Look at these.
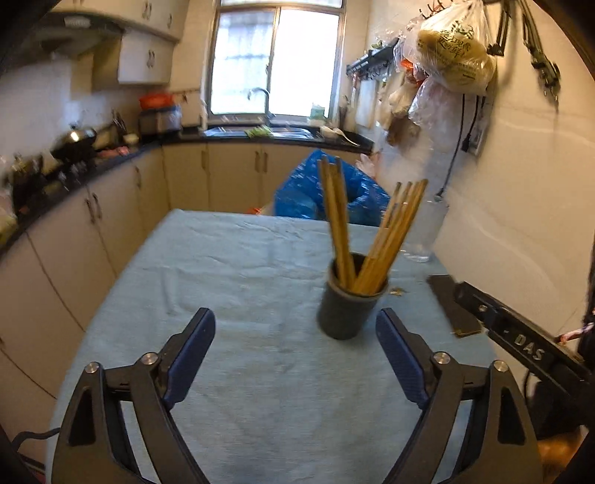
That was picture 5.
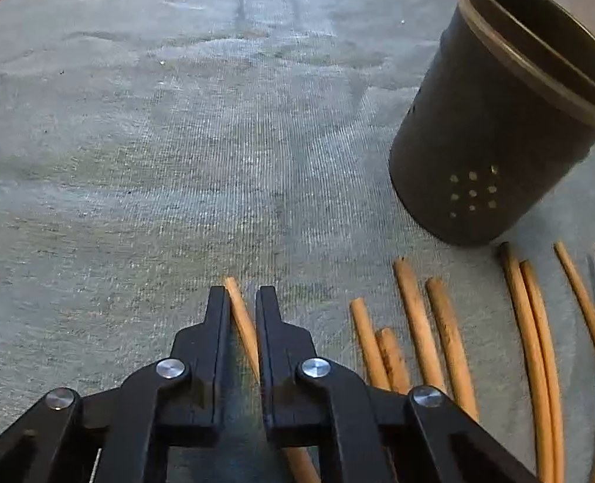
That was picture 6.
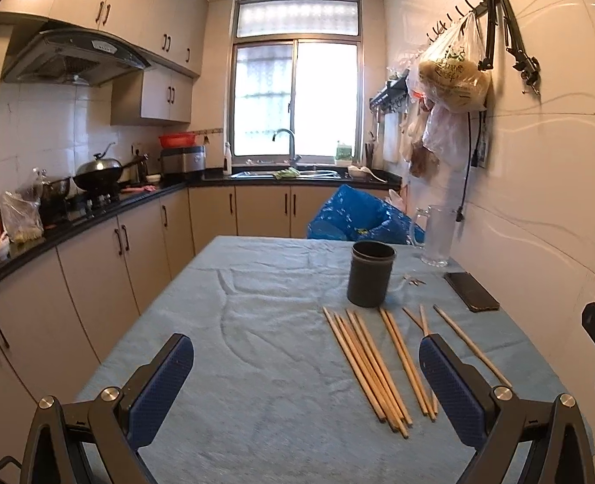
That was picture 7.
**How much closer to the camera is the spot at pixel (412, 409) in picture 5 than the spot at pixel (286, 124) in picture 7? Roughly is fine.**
1948 millimeters.

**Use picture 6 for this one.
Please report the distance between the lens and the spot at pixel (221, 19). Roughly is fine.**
218 millimeters.

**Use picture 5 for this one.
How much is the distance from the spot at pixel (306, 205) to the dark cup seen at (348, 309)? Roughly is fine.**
573 millimeters.

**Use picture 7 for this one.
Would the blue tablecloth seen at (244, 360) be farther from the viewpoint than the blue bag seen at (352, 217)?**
No.

